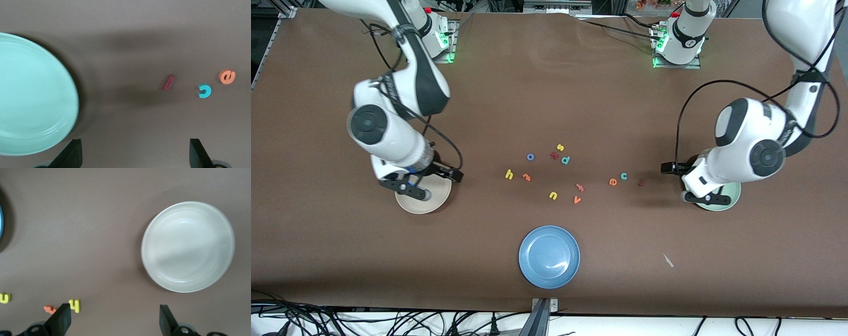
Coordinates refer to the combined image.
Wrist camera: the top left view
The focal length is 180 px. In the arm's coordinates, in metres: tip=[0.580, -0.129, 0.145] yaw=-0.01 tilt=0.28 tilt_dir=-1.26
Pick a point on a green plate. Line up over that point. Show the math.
Green plate: at (28, 95)
Where the gripper would land: (132, 80)
Error right in the image ≈ -0.165 m
Error up in the image ≈ -0.013 m
Image right, in the arm's axes = (cos(yaw), sin(yaw)) = (cos(-0.01), sin(-0.01)) = (1.000, -0.010)
Image up, in the arm's axes = (-sin(yaw), cos(yaw)) = (0.010, 1.000)
Move = error right × image right + error up × image up = -0.165 × (1.000, -0.010) + (-0.013) × (0.010, 1.000) = (-0.165, -0.011) m
Goal = tip + move = (0.580, -0.129) + (-0.165, -0.011) = (0.415, -0.140) m
Distance to move = √((-0.165)² + (-0.011)²) = 0.165 m
Lined up already (within 0.02 m)? 0.165 ≥ 0.02, so no
